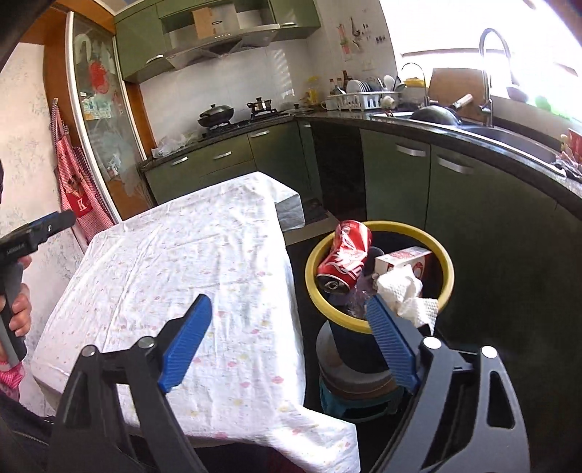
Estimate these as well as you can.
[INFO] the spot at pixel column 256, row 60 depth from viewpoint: 64.2in
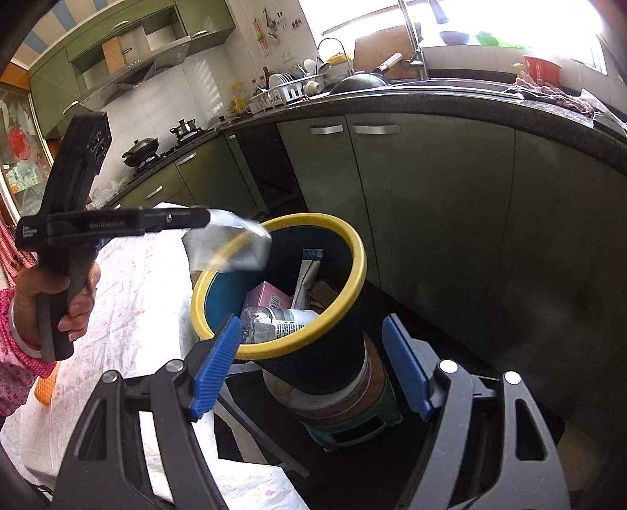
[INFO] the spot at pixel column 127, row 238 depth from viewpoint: 18.6in
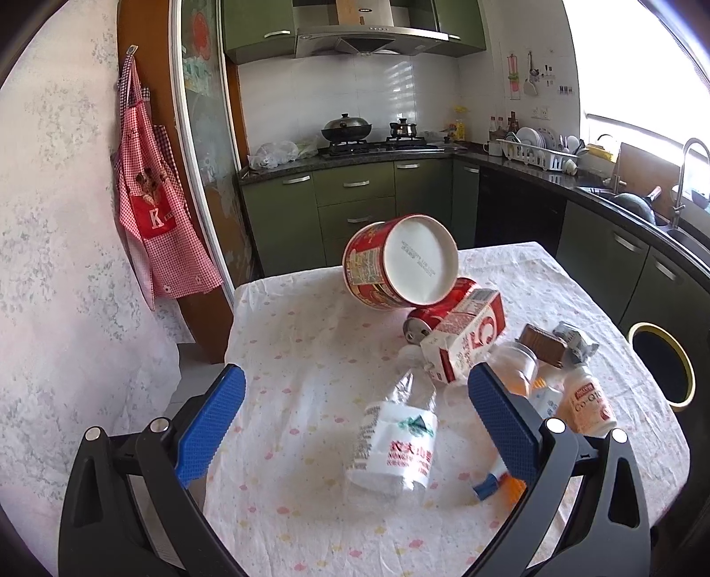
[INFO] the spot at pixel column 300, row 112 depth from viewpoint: 62.7in
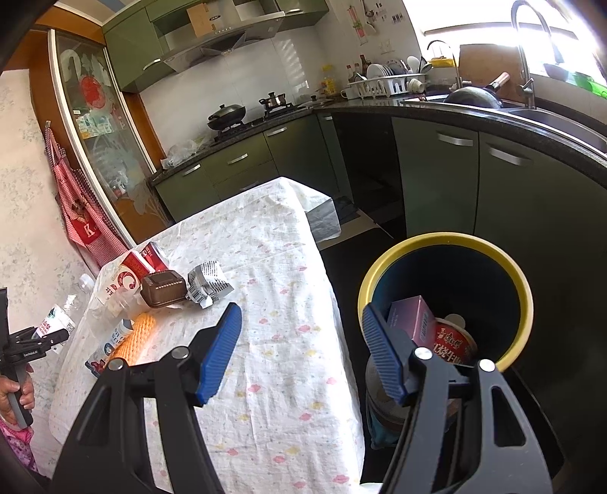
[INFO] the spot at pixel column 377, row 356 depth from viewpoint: 3.5in
